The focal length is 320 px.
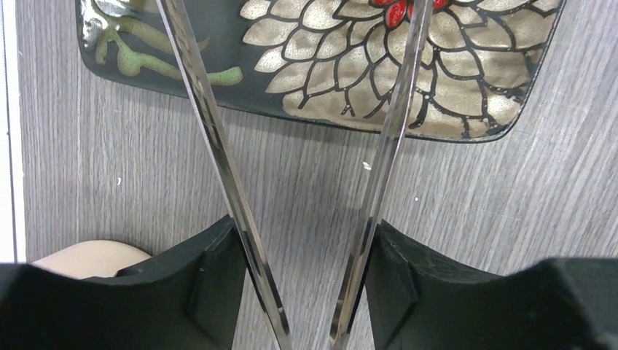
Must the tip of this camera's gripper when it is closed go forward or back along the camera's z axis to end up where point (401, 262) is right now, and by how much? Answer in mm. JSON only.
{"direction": "back", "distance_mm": 67}

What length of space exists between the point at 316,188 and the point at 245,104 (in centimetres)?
5.6

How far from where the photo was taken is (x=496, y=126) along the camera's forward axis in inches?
4.47

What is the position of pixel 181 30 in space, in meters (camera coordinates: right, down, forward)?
(-0.059, -0.067, 0.144)

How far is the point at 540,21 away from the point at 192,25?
5.49 inches

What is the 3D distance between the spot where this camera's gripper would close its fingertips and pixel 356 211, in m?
0.029

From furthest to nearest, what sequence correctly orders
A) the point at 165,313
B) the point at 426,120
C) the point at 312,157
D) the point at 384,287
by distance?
1. the point at 312,157
2. the point at 426,120
3. the point at 384,287
4. the point at 165,313

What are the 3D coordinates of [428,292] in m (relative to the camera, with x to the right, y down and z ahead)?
(0.024, 0.023, 0.063)

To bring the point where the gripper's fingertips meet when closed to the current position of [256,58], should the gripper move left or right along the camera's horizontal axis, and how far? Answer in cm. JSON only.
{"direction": "left", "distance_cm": 2.1}

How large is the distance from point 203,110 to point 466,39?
0.117 metres

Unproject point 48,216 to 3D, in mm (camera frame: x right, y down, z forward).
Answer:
(-171, 26, 204)

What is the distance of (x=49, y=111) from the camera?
0.186 metres

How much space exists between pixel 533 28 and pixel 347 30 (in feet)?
0.222

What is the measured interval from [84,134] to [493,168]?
22.3 centimetres

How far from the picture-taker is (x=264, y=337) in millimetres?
190

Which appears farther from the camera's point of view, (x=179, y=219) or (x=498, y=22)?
(x=179, y=219)

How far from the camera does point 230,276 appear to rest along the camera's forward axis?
0.366 feet

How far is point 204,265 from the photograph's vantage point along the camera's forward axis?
8.5cm

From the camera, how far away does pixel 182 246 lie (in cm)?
9.7

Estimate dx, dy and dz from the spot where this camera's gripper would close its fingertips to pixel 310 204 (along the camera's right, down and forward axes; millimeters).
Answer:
(4, -3, 16)

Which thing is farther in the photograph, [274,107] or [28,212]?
[28,212]

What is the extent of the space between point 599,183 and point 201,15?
0.191 m

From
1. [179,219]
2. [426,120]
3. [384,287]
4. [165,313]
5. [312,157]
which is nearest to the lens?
[165,313]

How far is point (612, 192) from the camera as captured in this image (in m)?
0.135

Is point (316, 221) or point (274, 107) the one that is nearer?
point (274, 107)

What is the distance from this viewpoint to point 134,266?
0.082 metres

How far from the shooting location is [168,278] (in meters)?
0.068
